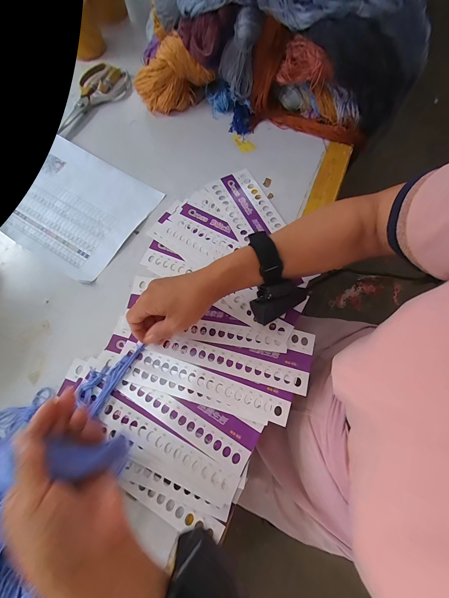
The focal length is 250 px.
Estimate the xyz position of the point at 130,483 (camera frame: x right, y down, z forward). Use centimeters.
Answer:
(-11.5, 22.5, 30.8)

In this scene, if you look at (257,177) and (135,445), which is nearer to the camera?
(135,445)

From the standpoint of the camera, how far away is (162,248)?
415 mm

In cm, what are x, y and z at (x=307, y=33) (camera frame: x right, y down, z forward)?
(13.3, -42.4, 40.4)

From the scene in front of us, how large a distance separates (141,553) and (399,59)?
80.3cm

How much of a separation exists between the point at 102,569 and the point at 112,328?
0.850 ft

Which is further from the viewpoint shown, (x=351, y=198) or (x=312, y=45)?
(x=312, y=45)

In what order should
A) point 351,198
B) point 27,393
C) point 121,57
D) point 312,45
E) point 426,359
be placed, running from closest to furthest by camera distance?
point 426,359
point 351,198
point 27,393
point 312,45
point 121,57

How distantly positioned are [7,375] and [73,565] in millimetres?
286

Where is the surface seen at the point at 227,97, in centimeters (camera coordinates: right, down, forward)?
(0.6, -40.1, 50.3)

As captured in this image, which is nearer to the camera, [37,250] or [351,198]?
[351,198]

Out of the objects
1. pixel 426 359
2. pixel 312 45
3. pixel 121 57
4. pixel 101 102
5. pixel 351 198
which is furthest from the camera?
pixel 121 57

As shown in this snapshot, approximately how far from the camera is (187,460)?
310mm

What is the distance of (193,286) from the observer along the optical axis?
0.964 ft

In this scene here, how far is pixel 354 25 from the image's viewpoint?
411mm

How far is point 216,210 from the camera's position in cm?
43.6

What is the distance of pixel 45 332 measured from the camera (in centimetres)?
37.8

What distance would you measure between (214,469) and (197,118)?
0.610m

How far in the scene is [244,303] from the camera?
0.378 m

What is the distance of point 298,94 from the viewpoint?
0.481 metres

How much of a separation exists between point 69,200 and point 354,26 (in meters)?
0.559

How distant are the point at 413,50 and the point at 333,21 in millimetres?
199

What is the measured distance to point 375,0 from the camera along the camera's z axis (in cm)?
40.4
